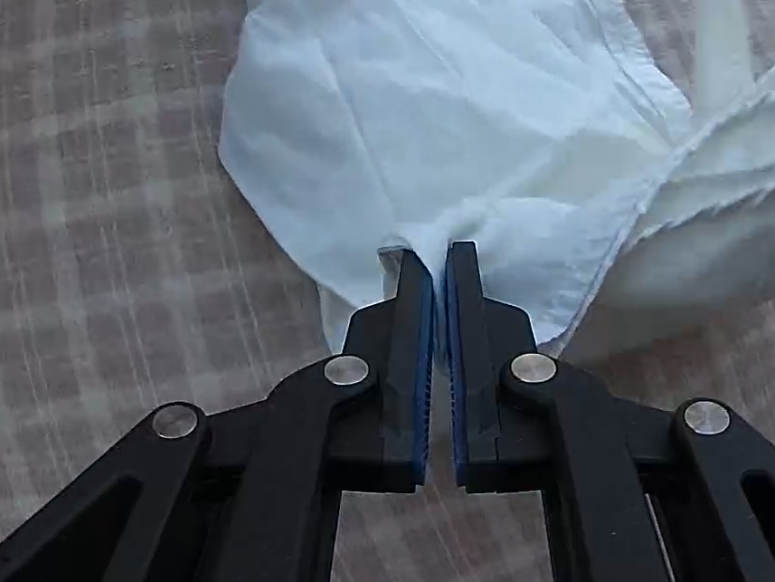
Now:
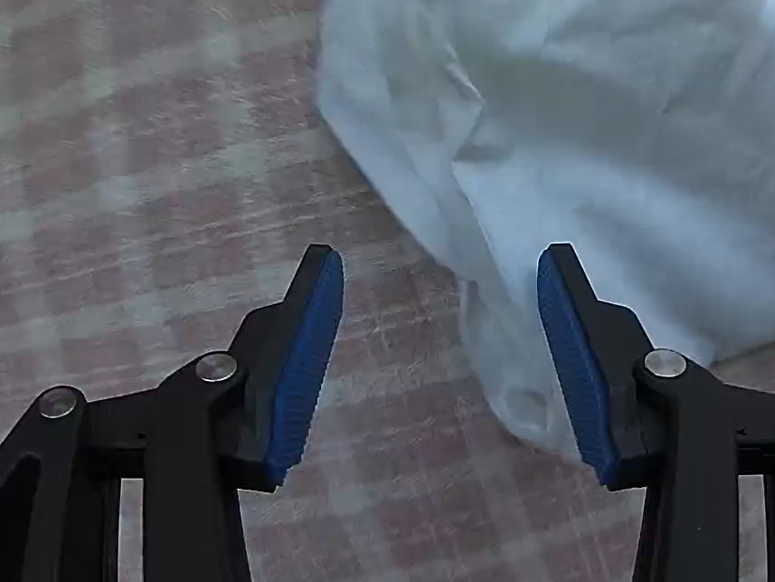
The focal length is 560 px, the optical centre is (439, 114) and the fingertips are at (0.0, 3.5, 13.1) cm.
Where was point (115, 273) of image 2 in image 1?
[47, 279]
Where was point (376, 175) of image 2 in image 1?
[262, 210]
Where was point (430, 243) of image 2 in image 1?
[303, 264]
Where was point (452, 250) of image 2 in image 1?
[322, 270]
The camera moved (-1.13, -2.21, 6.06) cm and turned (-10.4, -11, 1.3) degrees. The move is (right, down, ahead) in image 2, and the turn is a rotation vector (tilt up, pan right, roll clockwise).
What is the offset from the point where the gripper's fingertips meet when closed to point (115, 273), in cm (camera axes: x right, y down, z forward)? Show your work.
In image 1: (47, 279)
Lens distortion: too large to triangulate
Depth ≈ 17.7 cm
Right of the camera ≈ -12.1 cm
Down from the camera ≈ 5.9 cm
Offset = (right, down, depth) - fingertips = (-12.1, 5.9, 17.7) - (0.0, 3.5, 13.1) = (-12.1, 2.4, 4.6) cm
Is that point where the fingertips would close? no
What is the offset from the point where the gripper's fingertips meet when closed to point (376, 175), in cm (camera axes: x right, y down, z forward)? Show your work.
In image 1: (262, 210)
Lens distortion: small
With the camera's turn undone = (262, 210) rotated by (10.4, 11, -1.3) degrees = (378, 108)
Parallax in y = 108 - 175 = -67 px
Pixels from centre = 108 - 114 = -6 px
Depth = (focal length × move down - pixels from centre × move ahead) / parallax = (560 × (-2.21) - (-6) × 6.06) / (-67) = (-1237.6 - (-36.36)) / (-67) = -1201.24 / (-67) = 17.9 cm
Right of the camera = (x - centre x) × depth / focal length = (376 - 439) × 17.9 / 560 = -2.0 cm
Down from the camera = (y - centre y) × depth / focal length = (175 - 114) × 17.9 / 560 = 1.9 cm
Offset = (right, down, depth) - fingertips = (-2.0, 1.9, 17.9) - (0.0, 3.5, 13.1) = (-2.0, -1.6, 4.8) cm
Is that point where the fingertips would close? no
